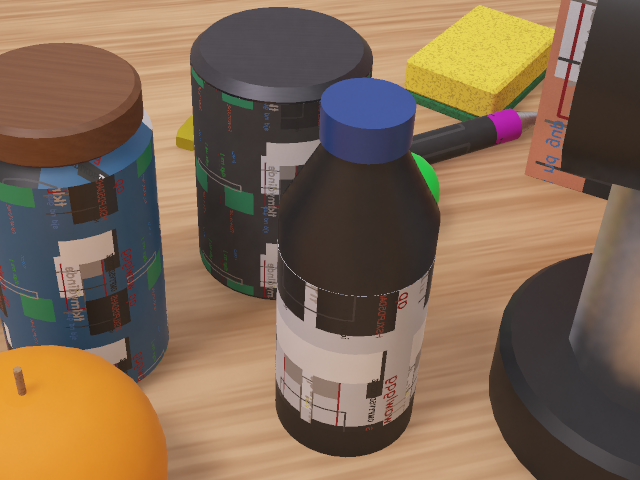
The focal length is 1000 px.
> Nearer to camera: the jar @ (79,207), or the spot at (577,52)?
The jar @ (79,207).
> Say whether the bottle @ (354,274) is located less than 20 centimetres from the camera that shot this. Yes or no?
No.
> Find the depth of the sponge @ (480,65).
56.2 centimetres or so.
